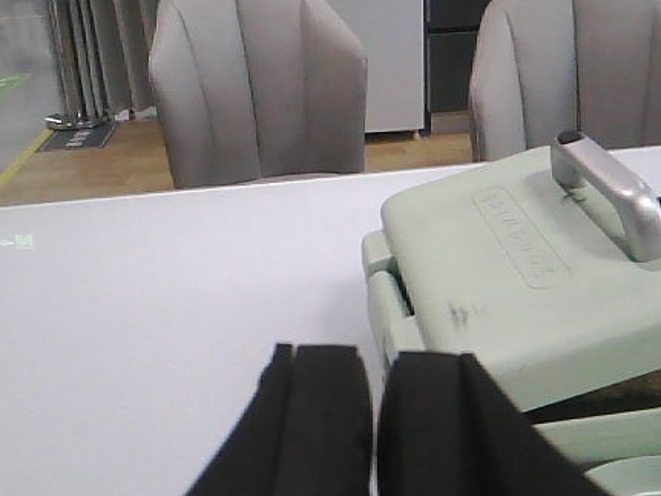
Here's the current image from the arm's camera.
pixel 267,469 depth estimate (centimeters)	8.3
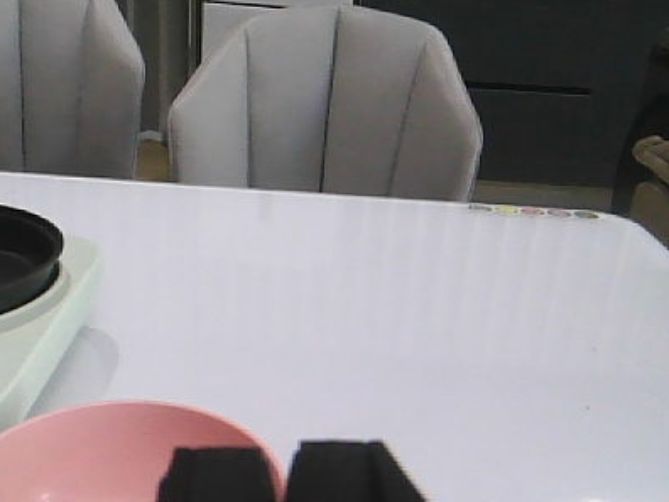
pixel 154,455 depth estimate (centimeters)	37.1
